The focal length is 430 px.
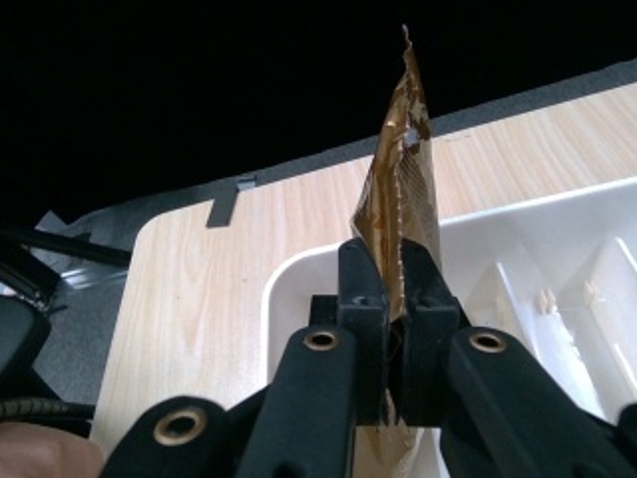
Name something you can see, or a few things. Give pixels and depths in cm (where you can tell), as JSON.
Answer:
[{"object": "packet", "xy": [403, 190]}, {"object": "white bin", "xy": [554, 212], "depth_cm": 19.7}]

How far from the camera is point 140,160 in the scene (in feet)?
3.952

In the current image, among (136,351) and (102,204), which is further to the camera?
(102,204)

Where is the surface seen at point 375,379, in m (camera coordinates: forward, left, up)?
(0.079, -0.011, -0.026)

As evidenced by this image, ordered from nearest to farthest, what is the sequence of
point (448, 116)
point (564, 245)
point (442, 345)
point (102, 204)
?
point (442, 345) → point (564, 245) → point (448, 116) → point (102, 204)

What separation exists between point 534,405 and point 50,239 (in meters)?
1.441

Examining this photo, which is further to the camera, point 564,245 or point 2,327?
point 2,327

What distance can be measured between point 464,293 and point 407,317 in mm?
180

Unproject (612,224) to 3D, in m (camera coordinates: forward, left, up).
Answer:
(0.204, -0.144, 0.007)

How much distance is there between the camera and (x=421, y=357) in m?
0.078

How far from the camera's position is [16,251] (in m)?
1.281

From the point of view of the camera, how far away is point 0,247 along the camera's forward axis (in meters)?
1.238

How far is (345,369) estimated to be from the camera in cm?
6.4

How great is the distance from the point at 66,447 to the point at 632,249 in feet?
1.025

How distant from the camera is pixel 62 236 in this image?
4.218ft

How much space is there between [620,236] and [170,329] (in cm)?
29.9

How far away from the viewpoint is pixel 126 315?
0.353 meters

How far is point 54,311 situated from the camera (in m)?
1.348
